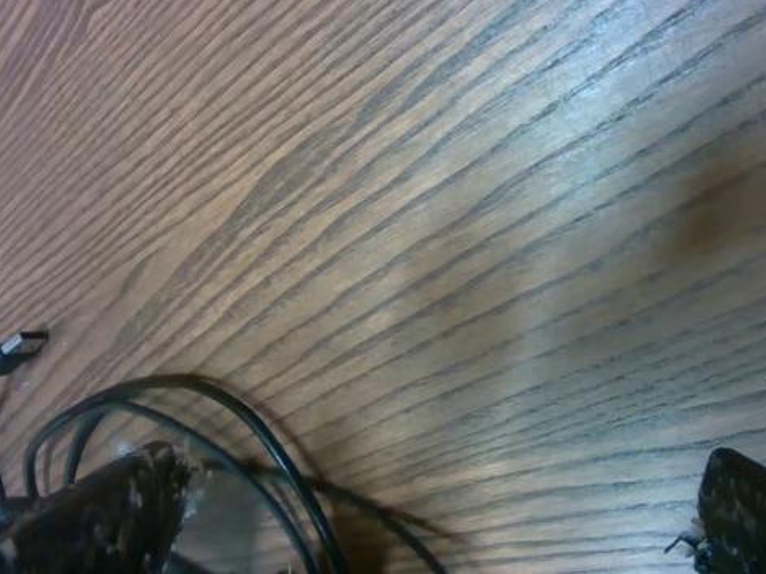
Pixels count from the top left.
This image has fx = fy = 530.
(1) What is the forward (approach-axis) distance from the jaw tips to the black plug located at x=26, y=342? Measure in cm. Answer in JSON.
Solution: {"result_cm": 14}
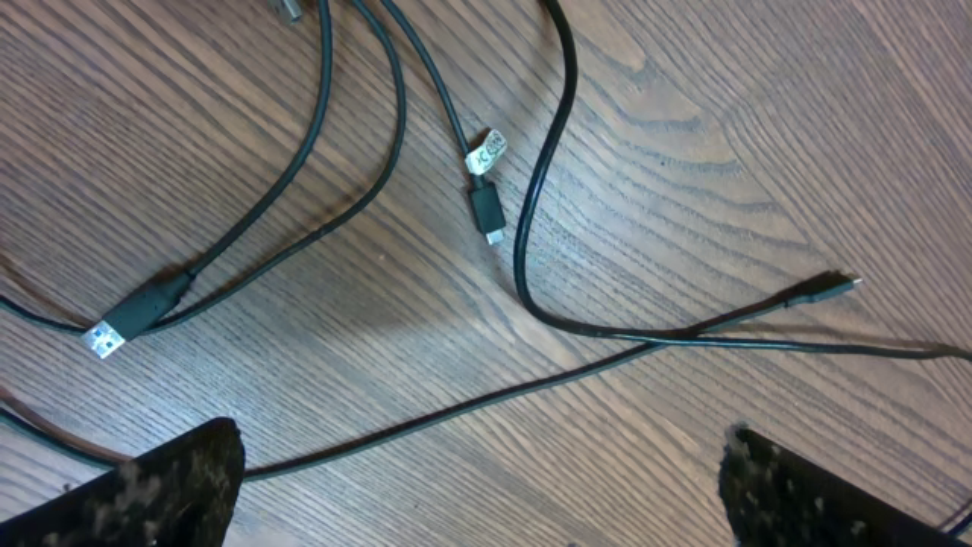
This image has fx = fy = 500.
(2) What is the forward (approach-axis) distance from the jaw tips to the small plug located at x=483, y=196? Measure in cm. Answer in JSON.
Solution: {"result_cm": 13}
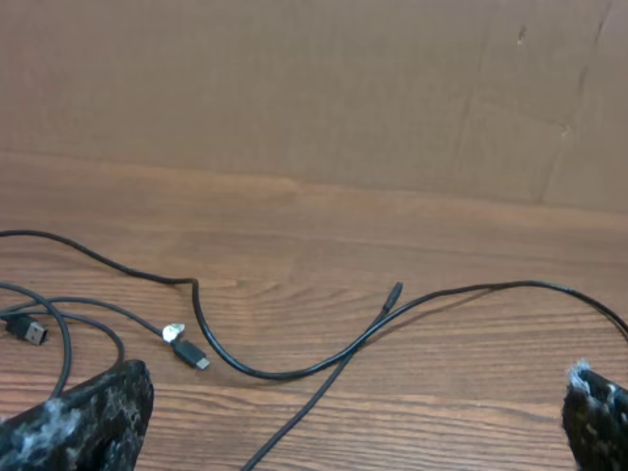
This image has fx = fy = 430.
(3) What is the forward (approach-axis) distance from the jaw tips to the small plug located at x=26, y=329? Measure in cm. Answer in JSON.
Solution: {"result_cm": 17}
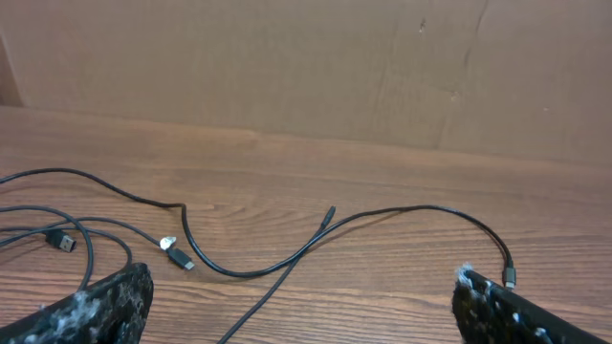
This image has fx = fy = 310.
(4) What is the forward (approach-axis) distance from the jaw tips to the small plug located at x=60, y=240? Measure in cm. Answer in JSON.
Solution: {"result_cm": 17}
